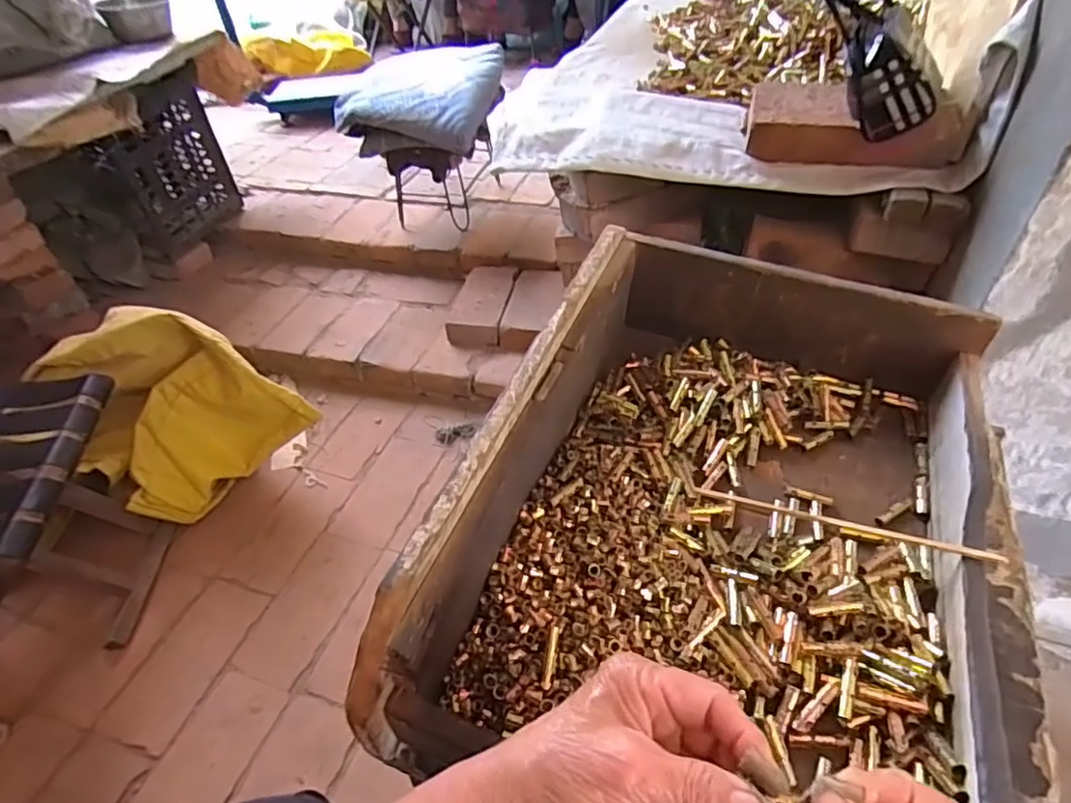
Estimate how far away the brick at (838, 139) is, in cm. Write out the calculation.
Endpoints: (745, 123), (967, 133)
Physical size ~ 27.9 cm
Size in the image = sqrt((967 - 745)**2 + (133 - 123)**2) = 222 px
Focal length ~ 610 px
Depth = focal length * physical size / size in the image = 610 * 27.9 / 222 = 76.7 cm
